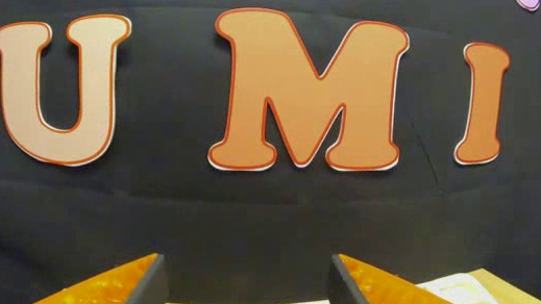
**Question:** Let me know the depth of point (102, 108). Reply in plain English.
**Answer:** The depth of point (102, 108) is 559 mm.

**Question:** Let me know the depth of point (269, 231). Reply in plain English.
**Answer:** The depth of point (269, 231) is 676 mm.

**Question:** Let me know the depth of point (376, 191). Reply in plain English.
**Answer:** The depth of point (376, 191) is 650 mm.

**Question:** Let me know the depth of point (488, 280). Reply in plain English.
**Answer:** The depth of point (488, 280) is 693 mm.

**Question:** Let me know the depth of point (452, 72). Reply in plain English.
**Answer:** The depth of point (452, 72) is 593 mm.

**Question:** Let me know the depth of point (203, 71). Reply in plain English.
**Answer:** The depth of point (203, 71) is 566 mm.

